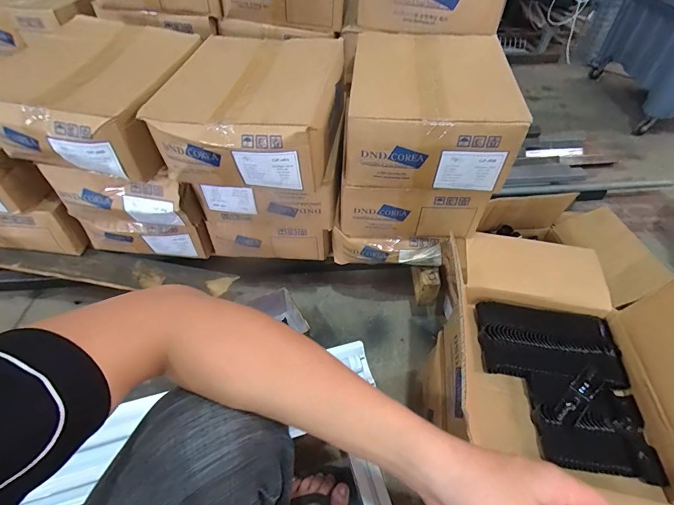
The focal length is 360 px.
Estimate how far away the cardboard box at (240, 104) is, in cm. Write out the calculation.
Edges: (137, 113), (341, 113)
Physical size ~ 37.7 cm
Size in pixels = 341 - 137 = 204 px
Distance = focal length * physical size / size in pixels = 360 * 37.7 / 204 = 66.5 cm
